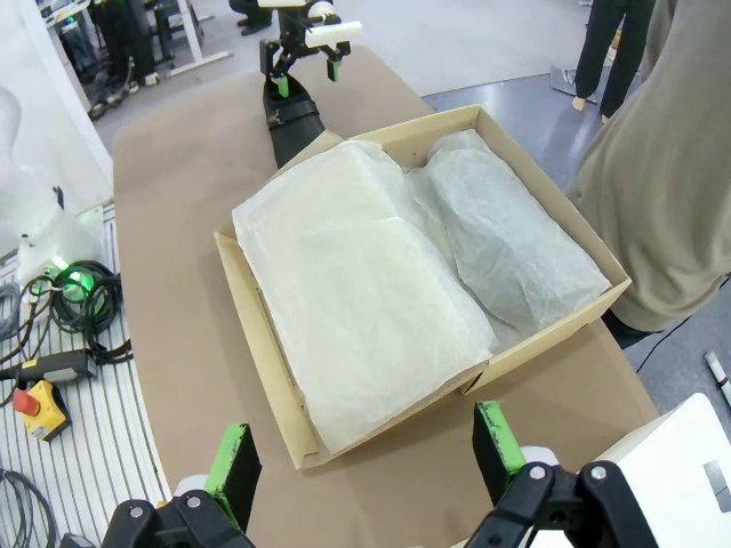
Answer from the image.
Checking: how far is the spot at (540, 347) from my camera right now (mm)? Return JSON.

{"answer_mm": 400}

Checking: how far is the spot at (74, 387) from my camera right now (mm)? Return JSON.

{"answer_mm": 542}

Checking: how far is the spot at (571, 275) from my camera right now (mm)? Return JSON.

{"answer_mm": 387}

